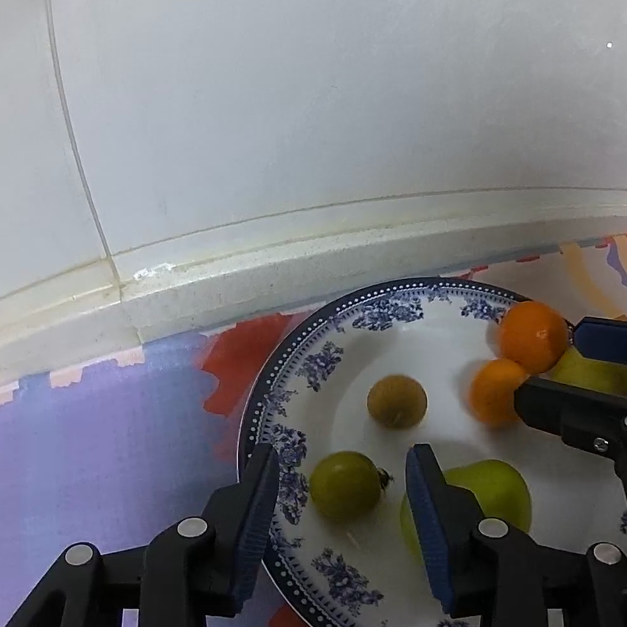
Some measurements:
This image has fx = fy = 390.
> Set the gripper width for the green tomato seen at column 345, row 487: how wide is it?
2.8 centimeters.
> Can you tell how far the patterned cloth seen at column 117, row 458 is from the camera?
16.4 centimeters.
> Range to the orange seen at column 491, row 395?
17.4 centimeters.
